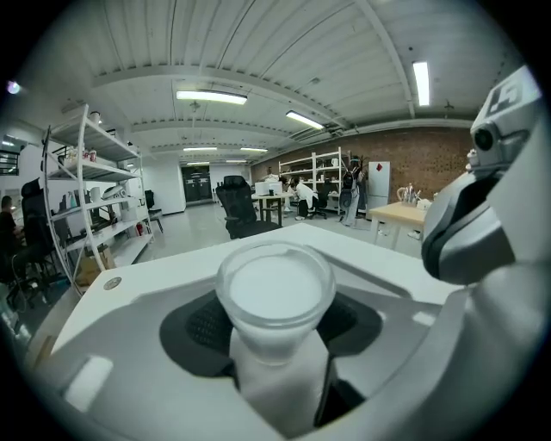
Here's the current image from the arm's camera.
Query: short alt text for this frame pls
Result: Wrist-camera view of an open workspace
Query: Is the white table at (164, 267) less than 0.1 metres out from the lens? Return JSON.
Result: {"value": false}
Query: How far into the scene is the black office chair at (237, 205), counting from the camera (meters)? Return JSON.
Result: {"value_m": 1.6}
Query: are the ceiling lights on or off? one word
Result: On
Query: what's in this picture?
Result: A fisheye view of a workshop-like office, with a gripper at a round translucent container in front of a white table, and shelves, chairs and people behind.
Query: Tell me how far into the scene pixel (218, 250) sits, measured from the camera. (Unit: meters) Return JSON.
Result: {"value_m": 0.4}
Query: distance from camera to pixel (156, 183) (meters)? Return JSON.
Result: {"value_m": 4.1}
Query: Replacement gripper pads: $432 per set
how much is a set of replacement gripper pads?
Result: A set costs $432.
